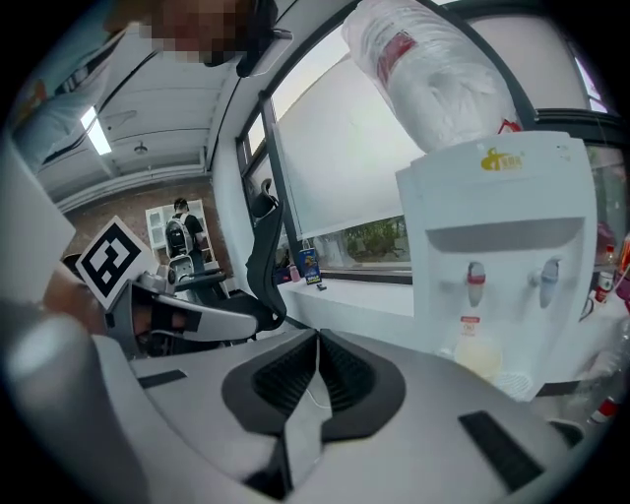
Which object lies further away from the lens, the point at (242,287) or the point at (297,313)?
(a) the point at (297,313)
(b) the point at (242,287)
(b) the point at (242,287)
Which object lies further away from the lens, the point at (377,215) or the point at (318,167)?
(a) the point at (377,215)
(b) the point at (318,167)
(b) the point at (318,167)
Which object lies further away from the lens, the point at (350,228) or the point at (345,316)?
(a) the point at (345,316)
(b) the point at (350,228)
(b) the point at (350,228)
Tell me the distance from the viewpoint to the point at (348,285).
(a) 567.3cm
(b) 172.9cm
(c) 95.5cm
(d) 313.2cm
(c) 95.5cm
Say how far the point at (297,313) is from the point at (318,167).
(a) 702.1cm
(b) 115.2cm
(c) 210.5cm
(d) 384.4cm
(b) 115.2cm
